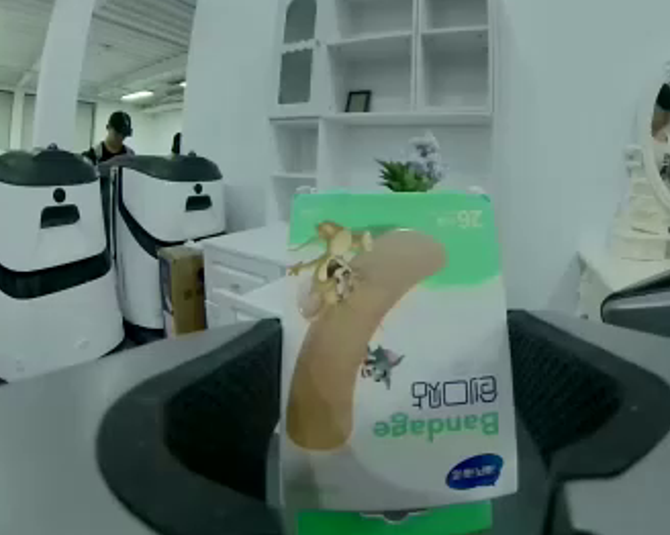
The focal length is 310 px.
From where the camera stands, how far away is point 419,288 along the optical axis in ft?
0.29

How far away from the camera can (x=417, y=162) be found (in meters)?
0.73

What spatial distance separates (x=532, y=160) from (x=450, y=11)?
770 mm

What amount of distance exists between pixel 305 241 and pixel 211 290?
1226 mm

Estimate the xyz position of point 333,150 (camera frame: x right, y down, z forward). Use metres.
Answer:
(-0.014, -0.514, 1.299)

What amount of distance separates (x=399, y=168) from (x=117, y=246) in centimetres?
142.5

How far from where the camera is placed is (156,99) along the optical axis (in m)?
4.29

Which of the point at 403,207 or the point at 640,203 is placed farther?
the point at 640,203

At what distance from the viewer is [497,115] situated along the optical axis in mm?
852

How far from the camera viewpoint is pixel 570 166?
97.0 cm

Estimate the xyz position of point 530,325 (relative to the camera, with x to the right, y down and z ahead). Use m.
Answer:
(0.051, 0.018, 0.076)

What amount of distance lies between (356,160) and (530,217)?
835 mm

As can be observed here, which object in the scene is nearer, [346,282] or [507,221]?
[346,282]

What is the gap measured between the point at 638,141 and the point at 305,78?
1438 mm

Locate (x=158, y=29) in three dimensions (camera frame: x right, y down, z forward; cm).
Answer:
(-198.8, -230.6, 243.6)

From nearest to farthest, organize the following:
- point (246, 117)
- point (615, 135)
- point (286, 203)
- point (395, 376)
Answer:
point (395, 376)
point (615, 135)
point (286, 203)
point (246, 117)

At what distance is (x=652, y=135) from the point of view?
741 millimetres

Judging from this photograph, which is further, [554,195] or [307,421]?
[554,195]

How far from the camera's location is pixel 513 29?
0.88 m

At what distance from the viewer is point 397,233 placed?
9.2 centimetres

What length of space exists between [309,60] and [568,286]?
4.899ft

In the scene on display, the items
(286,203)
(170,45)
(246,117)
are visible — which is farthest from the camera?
(170,45)

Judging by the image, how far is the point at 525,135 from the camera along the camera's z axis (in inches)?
39.96
